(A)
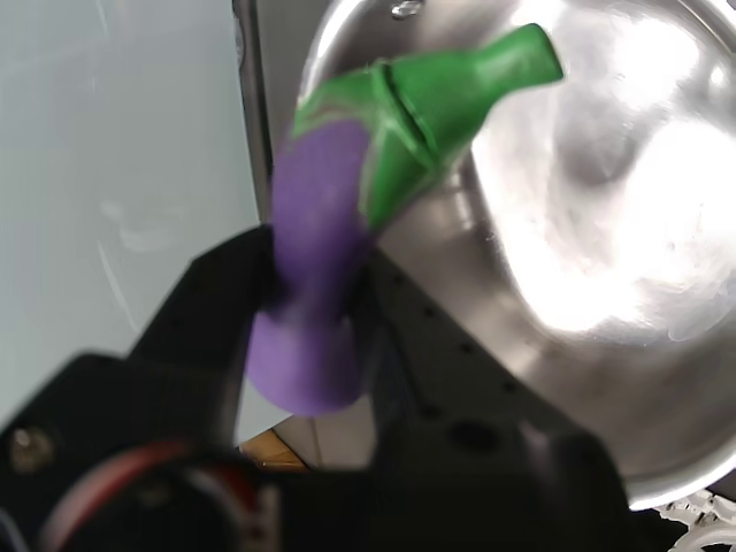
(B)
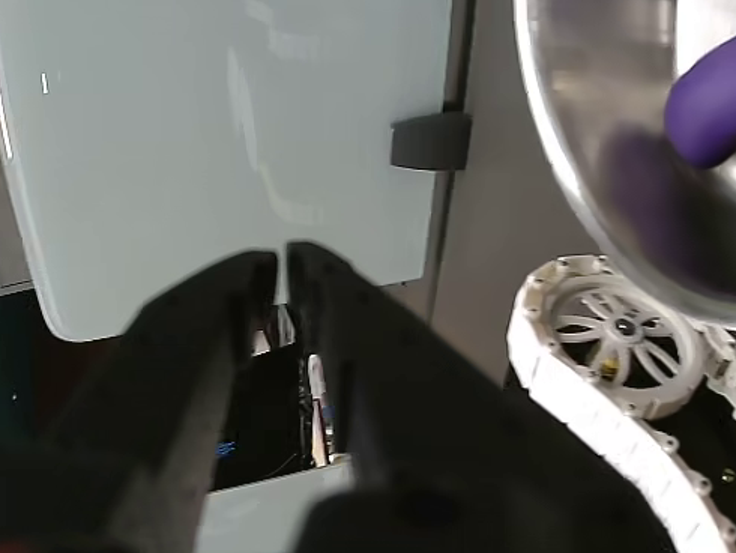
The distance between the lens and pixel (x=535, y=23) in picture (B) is 277 millimetres.
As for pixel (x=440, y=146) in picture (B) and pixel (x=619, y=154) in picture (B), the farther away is pixel (x=440, y=146) in picture (B).
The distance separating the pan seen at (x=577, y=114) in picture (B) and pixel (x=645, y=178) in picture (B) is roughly 43 millimetres.
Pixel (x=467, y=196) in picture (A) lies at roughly 259 millimetres from the camera.
